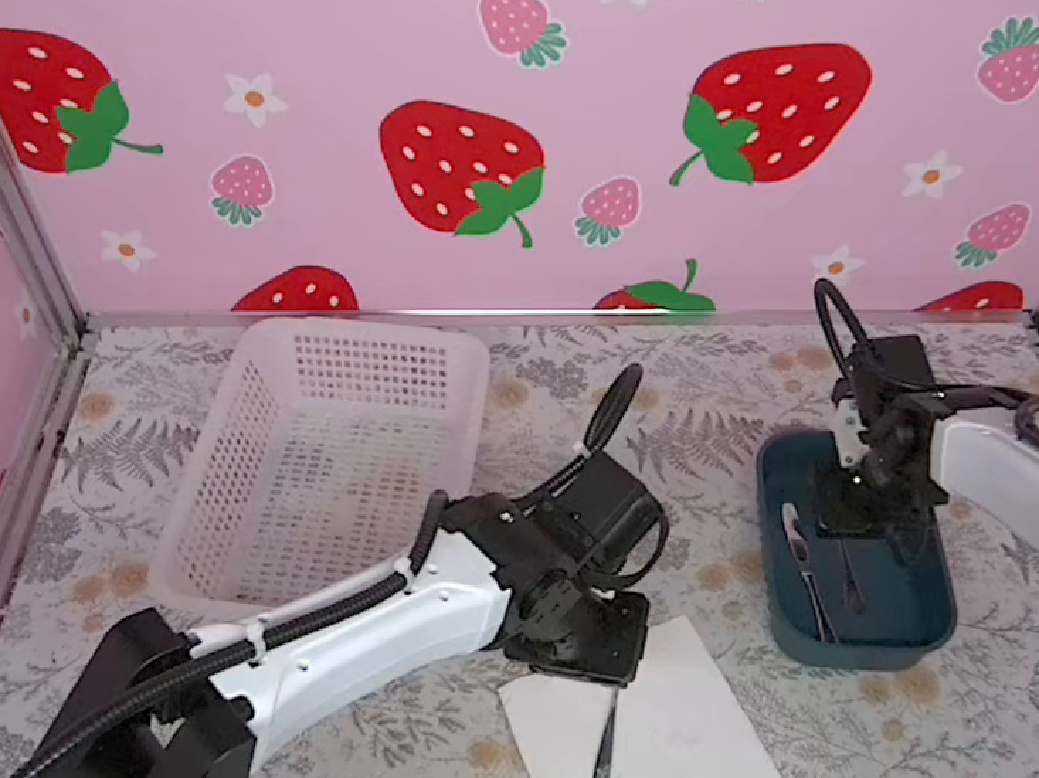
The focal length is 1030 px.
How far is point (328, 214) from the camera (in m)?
1.176
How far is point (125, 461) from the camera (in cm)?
111.3
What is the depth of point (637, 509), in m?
0.690
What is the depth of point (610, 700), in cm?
93.2
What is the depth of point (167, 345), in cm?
122.7
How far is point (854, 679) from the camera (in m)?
0.948
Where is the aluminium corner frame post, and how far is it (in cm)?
(57, 245), 119.4 cm
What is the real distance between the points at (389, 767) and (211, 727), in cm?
47.7
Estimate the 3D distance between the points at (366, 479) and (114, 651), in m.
0.607
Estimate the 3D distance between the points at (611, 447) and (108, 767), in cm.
72.1
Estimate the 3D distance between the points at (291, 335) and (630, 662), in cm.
54.5
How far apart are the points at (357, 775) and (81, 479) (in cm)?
45.5
